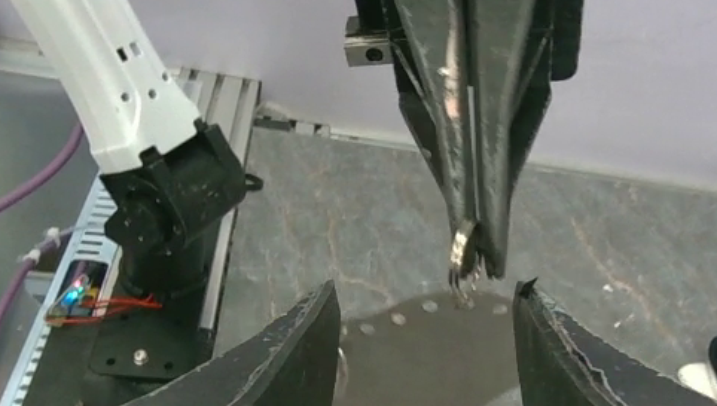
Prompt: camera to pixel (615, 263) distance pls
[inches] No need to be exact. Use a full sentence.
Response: From where the picture was taken, pixel (615, 263) is about 27 inches away.

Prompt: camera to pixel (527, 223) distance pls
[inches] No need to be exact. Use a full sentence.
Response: From where the picture was taken, pixel (527, 223) is about 27 inches away.

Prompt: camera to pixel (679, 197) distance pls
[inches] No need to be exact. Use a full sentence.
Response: From where the picture was taken, pixel (679, 197) is about 31 inches away.

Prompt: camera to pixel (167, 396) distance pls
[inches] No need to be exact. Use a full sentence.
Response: From where the picture was taken, pixel (167, 396) is about 3 inches away.

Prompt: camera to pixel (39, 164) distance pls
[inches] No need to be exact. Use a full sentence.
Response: From where the picture was taken, pixel (39, 164) is about 25 inches away.

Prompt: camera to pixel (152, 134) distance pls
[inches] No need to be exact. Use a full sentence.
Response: From where the picture was taken, pixel (152, 134) is about 17 inches away.

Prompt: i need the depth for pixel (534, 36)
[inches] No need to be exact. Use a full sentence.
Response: In camera coordinates, pixel (534, 36) has a depth of 7 inches.

